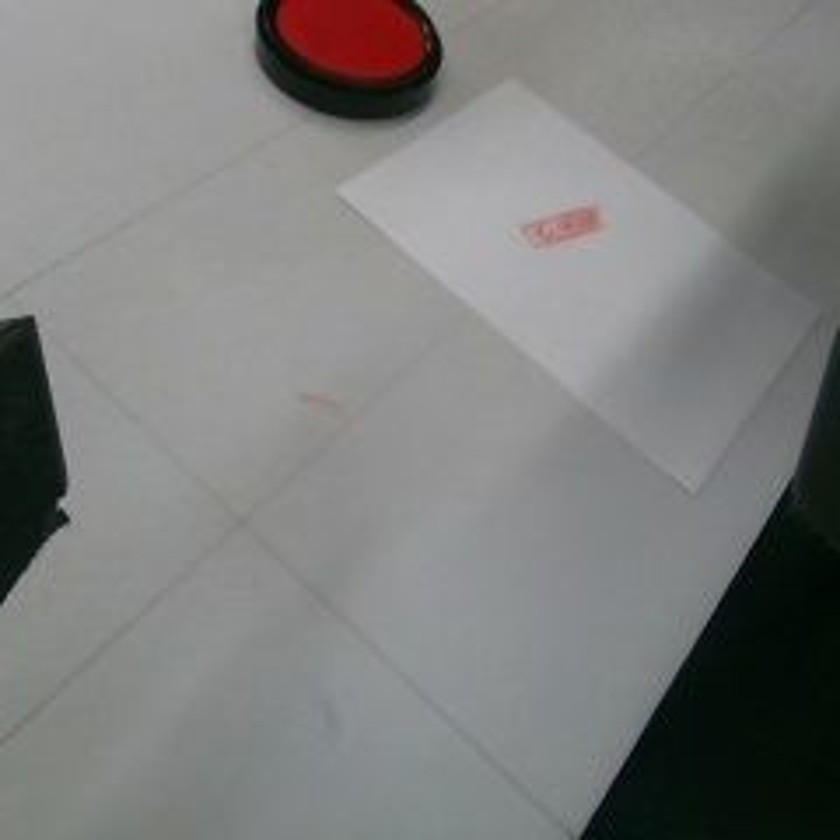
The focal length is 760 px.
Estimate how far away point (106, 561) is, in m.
0.180
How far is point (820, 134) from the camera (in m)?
0.331
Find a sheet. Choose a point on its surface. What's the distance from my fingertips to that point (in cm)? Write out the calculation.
Where the fingertips would meet: pixel (411, 387), depth ≈ 10.8 cm
Sheet: pixel (617, 295), depth ≈ 25.8 cm
Forward = object depth - fingertip depth = 25.8 - 10.8 = 15.0 cm
Right of the fingertips ≈ 7.7 cm
Down from the fingertips ≈ -3.8 cm
Straight-line distance = sqrt(forward^2 + right^2 + down^2) = sqrt(15.0^2 + 7.7^2 + (-3.8)^2) = 17.3 cm
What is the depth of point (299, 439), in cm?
20.7
